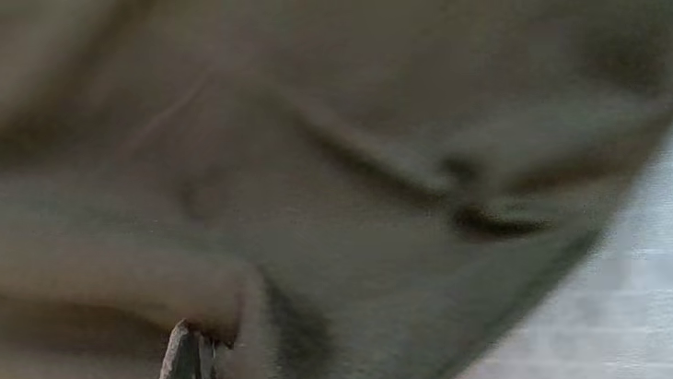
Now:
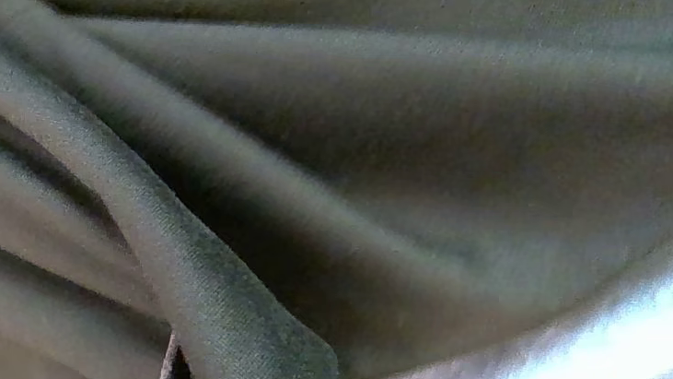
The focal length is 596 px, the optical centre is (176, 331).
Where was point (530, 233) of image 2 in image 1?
out of view
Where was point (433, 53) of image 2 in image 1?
out of view
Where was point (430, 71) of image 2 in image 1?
out of view
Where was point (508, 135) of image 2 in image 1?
out of view
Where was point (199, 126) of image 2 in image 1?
out of view
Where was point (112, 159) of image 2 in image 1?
out of view
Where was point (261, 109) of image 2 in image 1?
out of view
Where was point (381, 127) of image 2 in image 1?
out of view
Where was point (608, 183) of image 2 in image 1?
out of view
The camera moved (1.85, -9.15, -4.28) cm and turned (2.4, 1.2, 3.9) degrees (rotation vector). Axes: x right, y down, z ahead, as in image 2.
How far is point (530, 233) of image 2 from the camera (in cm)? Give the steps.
In image 1: out of view, so can't triangulate
Depth by eye ≈ 13.6 cm
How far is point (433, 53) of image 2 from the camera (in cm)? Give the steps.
In image 1: out of view, so can't triangulate
Depth by eye ≈ 13.1 cm
